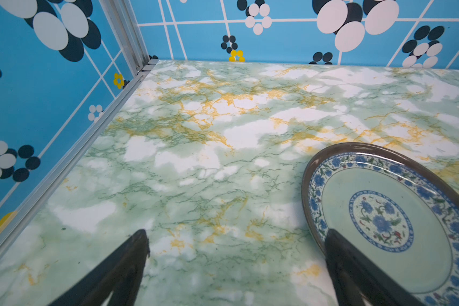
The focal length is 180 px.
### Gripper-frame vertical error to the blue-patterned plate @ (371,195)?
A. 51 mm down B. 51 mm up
A

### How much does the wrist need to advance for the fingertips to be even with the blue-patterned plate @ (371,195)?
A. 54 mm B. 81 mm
B

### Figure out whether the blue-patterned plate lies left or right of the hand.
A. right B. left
A

